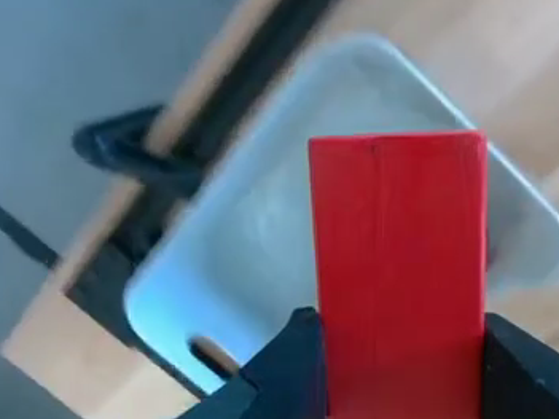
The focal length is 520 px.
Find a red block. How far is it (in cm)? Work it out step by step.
Position in the image: (397, 182)
Edge pixels: (319, 295), (483, 287)
Span in the image = sqrt((483 - 319)^2 + (295 - 287)^2) = 164 px
Physical span ≈ 2.9 cm
Depth = focal length * physical span / span in the image = 520 * 2.9 / 164 = 9.2 cm
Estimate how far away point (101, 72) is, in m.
1.100
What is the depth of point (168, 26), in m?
1.040
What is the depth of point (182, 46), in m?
1.051
